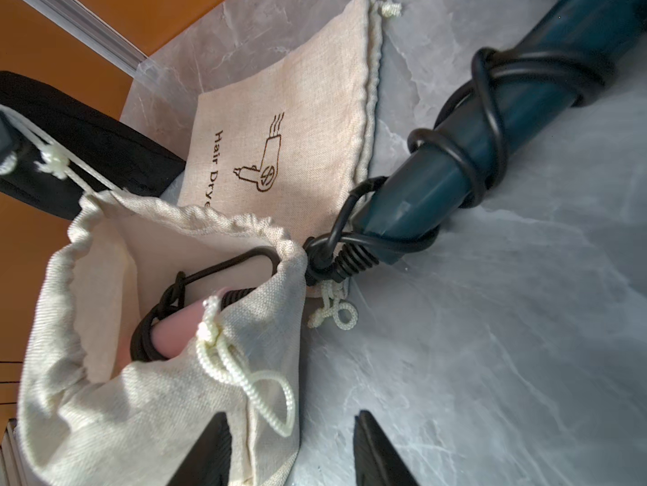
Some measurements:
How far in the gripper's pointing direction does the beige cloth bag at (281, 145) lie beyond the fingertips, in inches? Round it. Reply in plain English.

Along the tool axis, the beige cloth bag at (281, 145) sits beyond the tool tip by 8 inches.

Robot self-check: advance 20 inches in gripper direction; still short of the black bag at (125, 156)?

no

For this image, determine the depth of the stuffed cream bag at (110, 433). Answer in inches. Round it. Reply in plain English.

The camera sees the stuffed cream bag at (110, 433) at a depth of 5 inches.

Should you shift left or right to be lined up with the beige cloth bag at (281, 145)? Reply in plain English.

To grasp the beige cloth bag at (281, 145), the jaws have to slide left.

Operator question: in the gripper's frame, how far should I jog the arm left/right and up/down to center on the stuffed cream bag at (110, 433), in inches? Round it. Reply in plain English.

The sideways and vertical offset from the gripper's axis to the stuffed cream bag at (110, 433) is 3 inches left and 1 inch down.

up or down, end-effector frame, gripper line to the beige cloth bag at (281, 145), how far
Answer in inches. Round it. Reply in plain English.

The gripper's vertical error to the beige cloth bag at (281, 145), expressed in its own frame, is 2 inches up.

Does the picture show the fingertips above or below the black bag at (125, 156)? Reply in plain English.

The fingertips appear below the black bag at (125, 156) in the picture.

